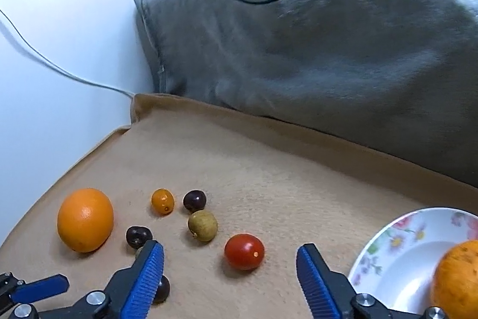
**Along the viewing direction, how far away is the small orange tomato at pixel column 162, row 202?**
About 270 mm.

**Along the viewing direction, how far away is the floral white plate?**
About 167 mm.

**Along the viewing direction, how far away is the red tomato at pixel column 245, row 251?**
About 201 mm.

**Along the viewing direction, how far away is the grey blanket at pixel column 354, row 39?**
About 178 mm.

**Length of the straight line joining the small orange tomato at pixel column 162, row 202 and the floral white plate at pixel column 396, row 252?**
About 225 mm.

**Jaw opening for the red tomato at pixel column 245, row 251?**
About 33 mm.

